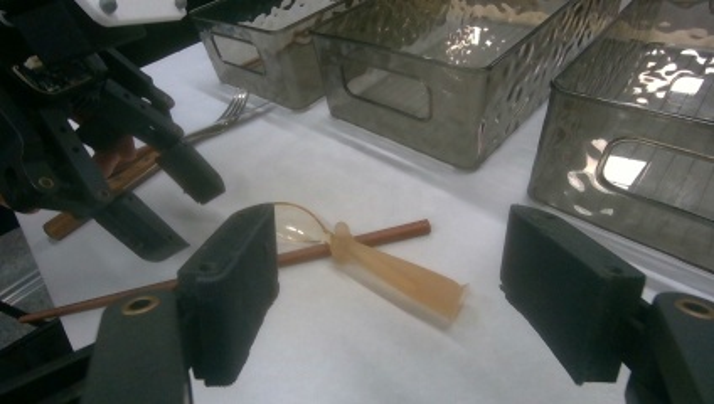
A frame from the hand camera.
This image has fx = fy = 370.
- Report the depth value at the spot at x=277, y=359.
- 18.4 centimeters
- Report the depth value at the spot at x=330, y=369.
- 17.7 centimeters
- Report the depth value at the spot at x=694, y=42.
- 32.5 centimeters
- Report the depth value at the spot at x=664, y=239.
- 18.3 centimeters
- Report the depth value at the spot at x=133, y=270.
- 23.9 centimeters
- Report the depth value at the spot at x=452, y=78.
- 21.6 centimeters
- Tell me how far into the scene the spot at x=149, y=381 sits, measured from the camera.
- 5.0 centimeters
